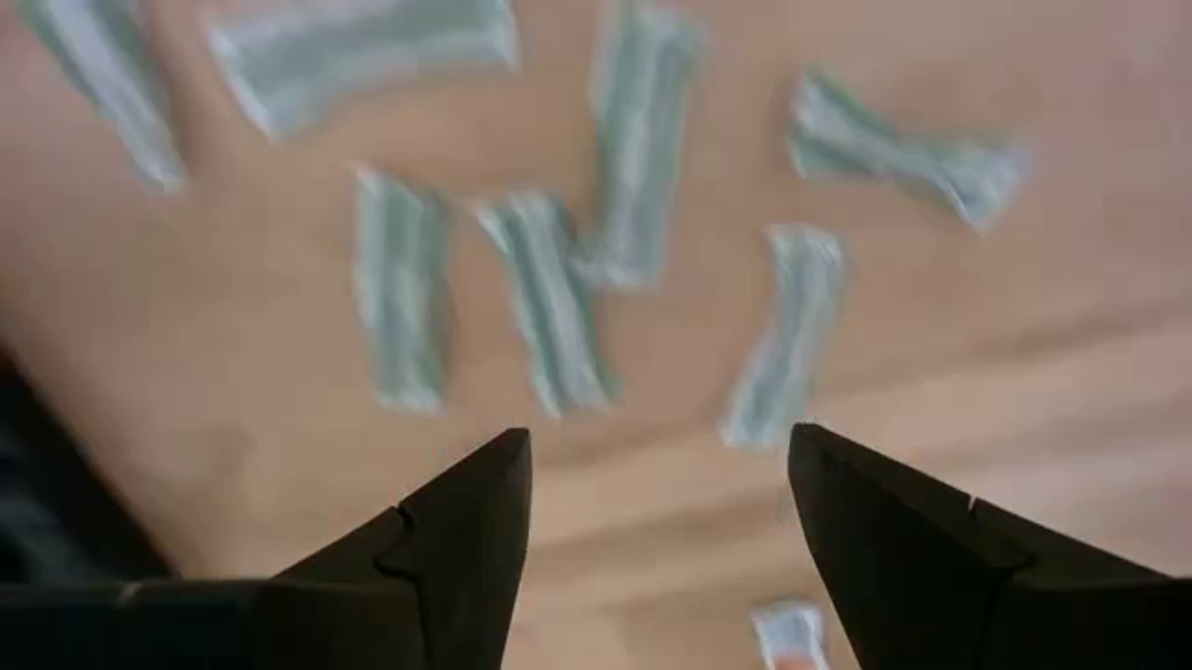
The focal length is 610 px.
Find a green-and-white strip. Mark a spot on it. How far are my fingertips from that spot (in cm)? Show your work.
Where the fingertips would meet: pixel (657, 447), depth ≈ 11.0 cm
Green-and-white strip: pixel (524, 222), depth ≈ 20.6 cm
Ahead = object depth - fingertip depth = 20.6 - 11.0 = 9.6 cm
Right of the fingertips ≈ -3.6 cm
Down from the fingertips ≈ -6.0 cm
Straight-line distance = sqrt(ahead^2 + right^2 + down^2) = sqrt(9.6^2 + (-3.6)^2 + (-6.0)^2) = 11.9 cm
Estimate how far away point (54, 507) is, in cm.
22.8
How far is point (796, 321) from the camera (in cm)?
22.6
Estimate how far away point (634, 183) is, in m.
0.20
